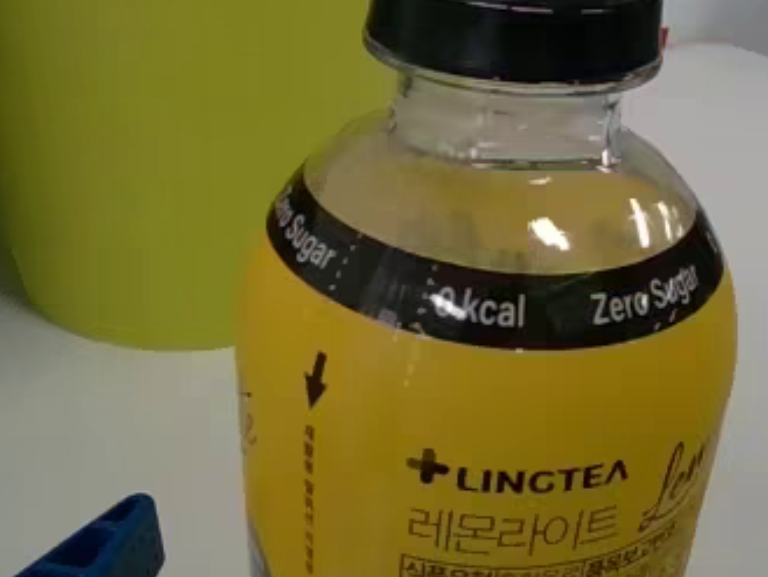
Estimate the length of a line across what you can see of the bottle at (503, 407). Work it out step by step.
Physical size ≈ 5.6 cm
Endpoints: (239, 407), (727, 407)
Size in the image = 727 - 239 = 488 px
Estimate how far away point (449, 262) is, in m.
0.09
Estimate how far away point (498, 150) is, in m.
0.09
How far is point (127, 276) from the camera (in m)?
0.33
